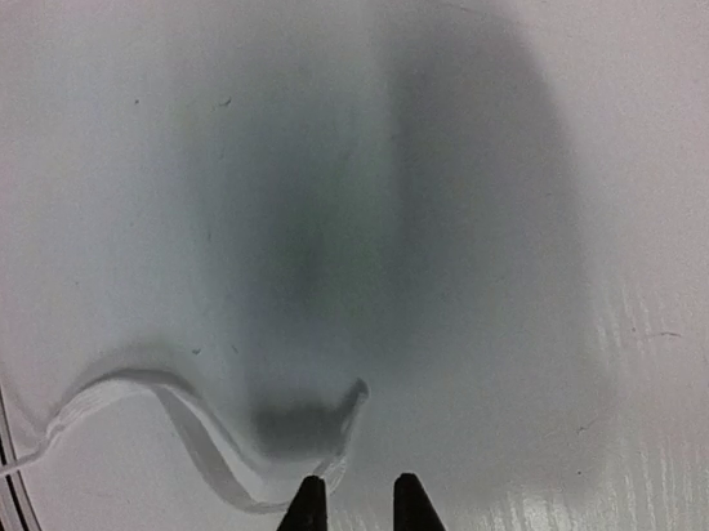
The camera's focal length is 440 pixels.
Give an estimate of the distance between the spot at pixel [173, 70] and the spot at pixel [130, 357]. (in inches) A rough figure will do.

4 inches

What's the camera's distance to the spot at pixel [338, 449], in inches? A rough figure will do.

5 inches

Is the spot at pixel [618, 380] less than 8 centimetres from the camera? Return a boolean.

False

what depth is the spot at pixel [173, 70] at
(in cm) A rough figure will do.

13 centimetres

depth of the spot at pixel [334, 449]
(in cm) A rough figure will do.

12 centimetres

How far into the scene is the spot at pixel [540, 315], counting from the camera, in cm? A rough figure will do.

10 centimetres

